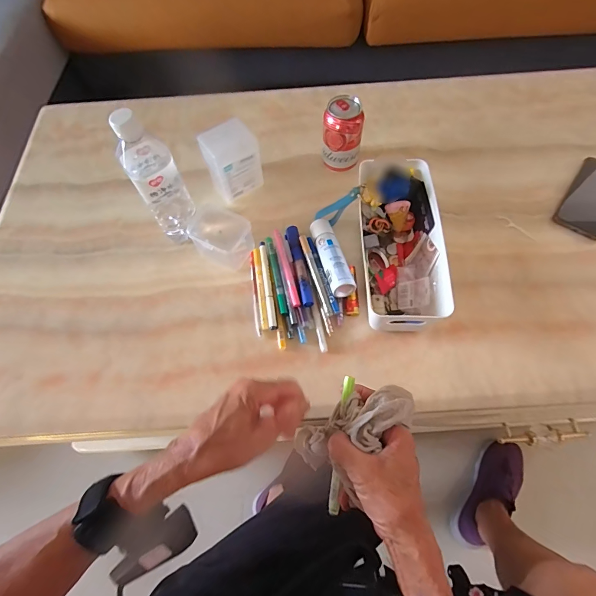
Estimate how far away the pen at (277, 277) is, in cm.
52.1
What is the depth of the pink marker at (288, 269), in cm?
51.6
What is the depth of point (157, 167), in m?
0.46
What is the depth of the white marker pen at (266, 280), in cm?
51.5
